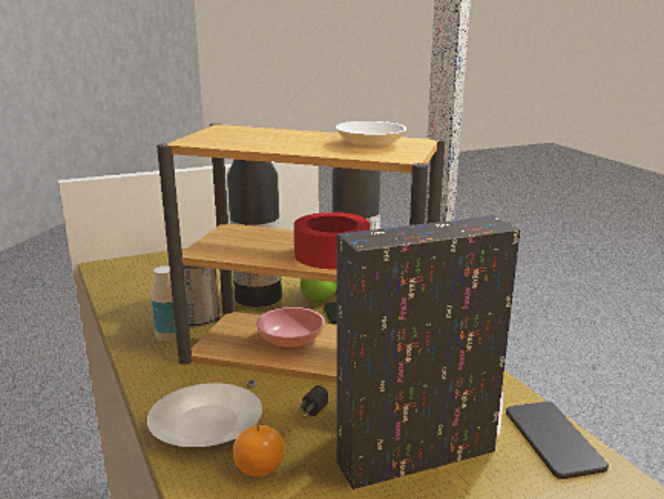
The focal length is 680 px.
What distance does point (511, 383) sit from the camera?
992 millimetres

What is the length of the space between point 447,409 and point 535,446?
0.145m

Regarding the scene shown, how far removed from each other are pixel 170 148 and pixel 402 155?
310 millimetres

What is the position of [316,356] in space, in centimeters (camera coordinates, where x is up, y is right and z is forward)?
(-16.5, -2.4, 104.6)

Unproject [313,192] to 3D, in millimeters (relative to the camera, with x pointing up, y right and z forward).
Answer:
(132, -42, 1616)

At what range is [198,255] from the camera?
100.3 centimetres

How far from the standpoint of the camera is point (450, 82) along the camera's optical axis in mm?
2255

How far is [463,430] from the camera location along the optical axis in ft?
2.648

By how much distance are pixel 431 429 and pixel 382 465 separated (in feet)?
0.234

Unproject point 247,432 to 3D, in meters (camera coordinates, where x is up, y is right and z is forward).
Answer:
(-0.213, -0.098, 0.795)

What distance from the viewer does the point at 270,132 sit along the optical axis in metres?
1.031

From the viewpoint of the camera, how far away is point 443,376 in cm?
76.8

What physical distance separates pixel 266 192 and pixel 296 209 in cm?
43.6

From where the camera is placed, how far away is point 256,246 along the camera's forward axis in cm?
104.0

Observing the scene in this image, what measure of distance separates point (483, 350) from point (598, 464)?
0.208 metres

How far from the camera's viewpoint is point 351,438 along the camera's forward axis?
75.6 cm

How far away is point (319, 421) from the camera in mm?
906

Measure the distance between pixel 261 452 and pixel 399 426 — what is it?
160 mm
